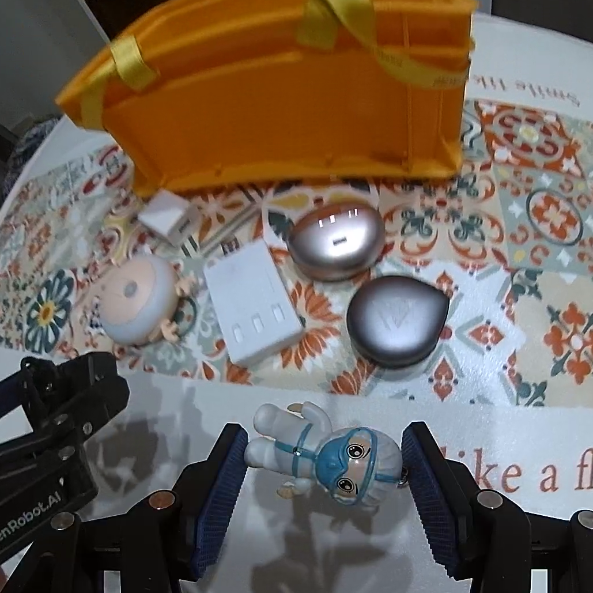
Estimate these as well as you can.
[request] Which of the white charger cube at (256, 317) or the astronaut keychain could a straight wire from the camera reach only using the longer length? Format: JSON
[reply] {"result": "the white charger cube"}
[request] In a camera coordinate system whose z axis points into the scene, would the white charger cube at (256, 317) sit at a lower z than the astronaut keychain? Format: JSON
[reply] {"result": "no"}
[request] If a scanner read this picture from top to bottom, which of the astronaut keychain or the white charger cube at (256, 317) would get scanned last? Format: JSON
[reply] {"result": "the astronaut keychain"}
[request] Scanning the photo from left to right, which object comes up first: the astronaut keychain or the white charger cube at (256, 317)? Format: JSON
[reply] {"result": "the white charger cube"}
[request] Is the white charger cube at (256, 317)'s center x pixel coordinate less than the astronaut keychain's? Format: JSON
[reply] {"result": "yes"}
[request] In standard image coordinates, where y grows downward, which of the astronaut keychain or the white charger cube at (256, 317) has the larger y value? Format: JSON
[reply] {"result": "the astronaut keychain"}
